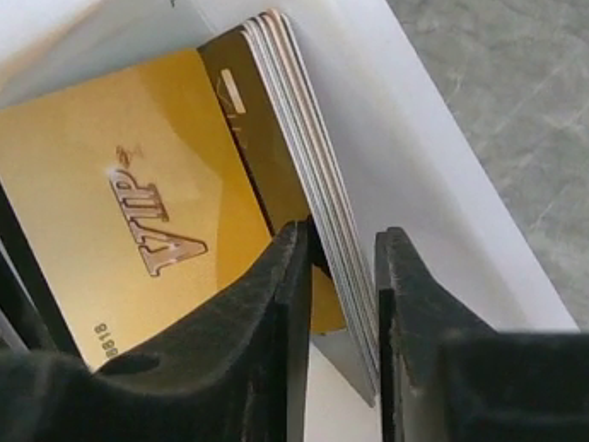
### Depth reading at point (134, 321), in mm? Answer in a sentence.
Its depth is about 168 mm.

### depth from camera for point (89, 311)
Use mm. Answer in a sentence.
It's 165 mm away.

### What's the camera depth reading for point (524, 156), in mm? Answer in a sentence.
The depth is 208 mm.

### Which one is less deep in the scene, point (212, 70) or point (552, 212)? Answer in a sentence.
That's point (212, 70).

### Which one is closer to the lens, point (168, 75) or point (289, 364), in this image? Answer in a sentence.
Point (289, 364) is in front.

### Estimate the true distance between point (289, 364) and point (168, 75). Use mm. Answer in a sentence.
The distance is about 92 mm.

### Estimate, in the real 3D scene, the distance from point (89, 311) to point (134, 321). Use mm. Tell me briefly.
Estimated: 10 mm.

